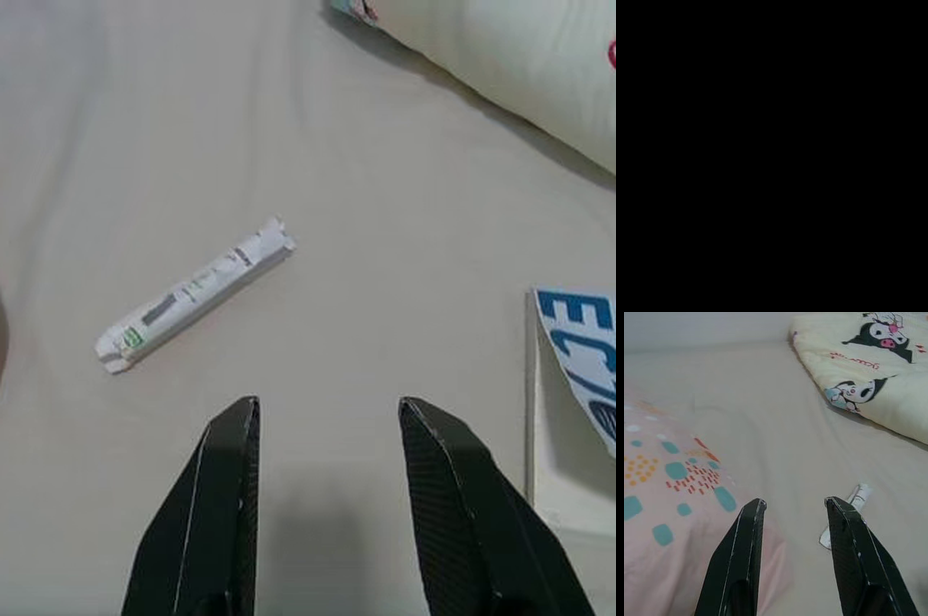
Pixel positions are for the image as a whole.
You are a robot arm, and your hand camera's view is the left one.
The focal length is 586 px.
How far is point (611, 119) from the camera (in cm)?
37.0
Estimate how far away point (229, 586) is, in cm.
6.8
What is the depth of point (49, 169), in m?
0.458
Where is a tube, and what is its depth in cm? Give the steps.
Position in the image: (195, 293)
Endpoints: (99, 360), (286, 232)
Apparent size = sqrt((286 - 99)^2 + (360 - 232)^2) = 227 px
Physical size ≈ 14.7 cm
Distance from the camera = focal length * physical size / apparent size = 586 * 14.7 / 227 = 37.9 cm
